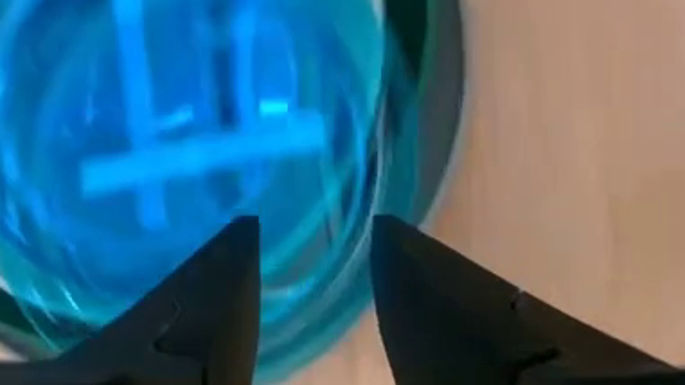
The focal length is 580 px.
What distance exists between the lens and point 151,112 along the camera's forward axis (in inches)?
8.57

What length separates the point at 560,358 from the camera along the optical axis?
6.3 centimetres

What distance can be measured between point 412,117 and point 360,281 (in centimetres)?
6.3

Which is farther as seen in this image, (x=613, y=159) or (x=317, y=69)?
(x=613, y=159)

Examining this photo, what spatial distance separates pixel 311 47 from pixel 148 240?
94 millimetres

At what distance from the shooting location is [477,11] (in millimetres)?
238

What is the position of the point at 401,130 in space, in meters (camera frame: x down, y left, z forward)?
(-0.021, -0.020, 0.203)

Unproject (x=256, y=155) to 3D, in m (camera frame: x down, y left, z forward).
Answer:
(-0.014, 0.032, 0.212)

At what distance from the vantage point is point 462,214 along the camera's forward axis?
234mm

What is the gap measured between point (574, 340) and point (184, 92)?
18.1 centimetres

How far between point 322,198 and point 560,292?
9.7 cm

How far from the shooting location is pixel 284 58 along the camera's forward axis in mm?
210

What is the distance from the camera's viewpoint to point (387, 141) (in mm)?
200

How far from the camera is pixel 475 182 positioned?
234 mm

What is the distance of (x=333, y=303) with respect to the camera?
22.1 centimetres

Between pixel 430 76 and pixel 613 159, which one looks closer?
pixel 430 76

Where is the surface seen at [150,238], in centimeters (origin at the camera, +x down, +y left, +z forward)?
(1.7, 7.3, 21.4)

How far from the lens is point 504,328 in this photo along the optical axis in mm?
69

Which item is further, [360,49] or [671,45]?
[671,45]

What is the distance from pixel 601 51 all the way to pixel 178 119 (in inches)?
6.42

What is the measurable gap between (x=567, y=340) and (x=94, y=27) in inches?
8.15
